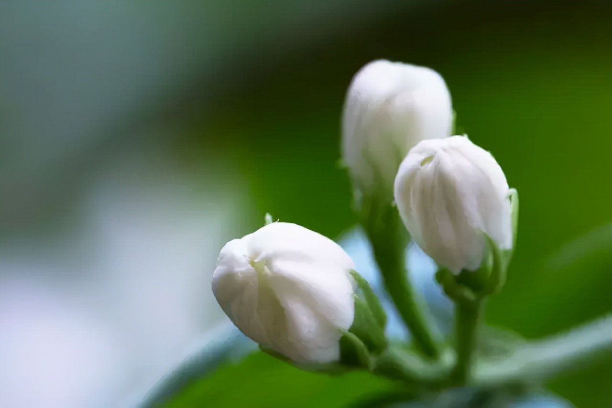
**Question:** how wide would u say the white flower bud at pixel (288,290) is
In mm, please. Roughly is fine.
**Answer:** 11 mm

**Question:** Compute the real length of the green stem at pixel (398,278).
(A) 16 mm (B) 32 mm
**Answer:** A

**Question:** How far from the camera would you say the green sepal at pixel (306,365) is?
(A) 41 mm (B) 9 mm (C) 88 mm (D) 19 mm
**Answer:** C

**Question:** Estimate depth: the white flower bud at pixel (288,290).
(A) 293 mm (B) 125 mm (C) 81 mm (D) 191 mm
**Answer:** C

